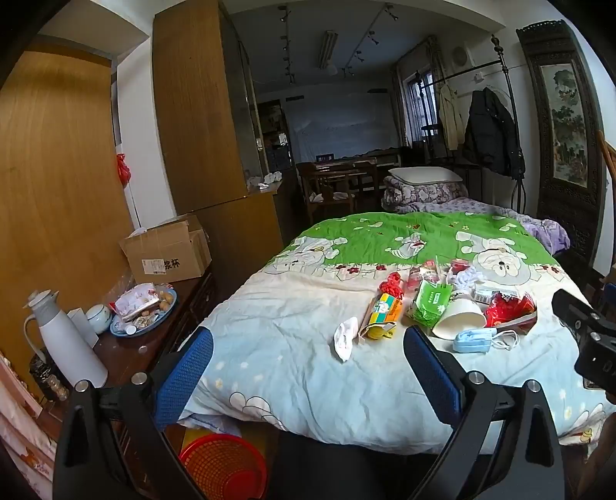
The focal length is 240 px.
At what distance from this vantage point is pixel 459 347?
281 mm

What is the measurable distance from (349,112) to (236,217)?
350.3 cm

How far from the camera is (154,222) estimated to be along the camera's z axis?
3.629 ft

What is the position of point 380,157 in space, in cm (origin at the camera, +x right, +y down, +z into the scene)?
(125.3, -183.3, 375.2)

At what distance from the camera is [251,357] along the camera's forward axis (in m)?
0.371

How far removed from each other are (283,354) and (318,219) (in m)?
1.884

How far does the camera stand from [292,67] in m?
2.651

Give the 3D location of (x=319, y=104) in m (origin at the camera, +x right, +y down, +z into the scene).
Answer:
(0.171, -2.720, 3.461)

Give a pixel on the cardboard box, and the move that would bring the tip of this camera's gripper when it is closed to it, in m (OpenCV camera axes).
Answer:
(166,250), offset (-0.638, -0.084, 0.791)

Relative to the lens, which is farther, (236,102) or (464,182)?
(464,182)

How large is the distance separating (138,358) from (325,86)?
4.445 m

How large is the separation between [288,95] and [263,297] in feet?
13.697

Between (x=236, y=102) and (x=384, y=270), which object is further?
(x=236, y=102)

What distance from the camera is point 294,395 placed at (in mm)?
297

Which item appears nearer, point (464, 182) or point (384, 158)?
point (464, 182)

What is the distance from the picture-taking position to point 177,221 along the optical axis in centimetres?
93.0

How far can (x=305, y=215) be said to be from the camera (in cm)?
224.8

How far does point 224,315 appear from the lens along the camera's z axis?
19.42 inches
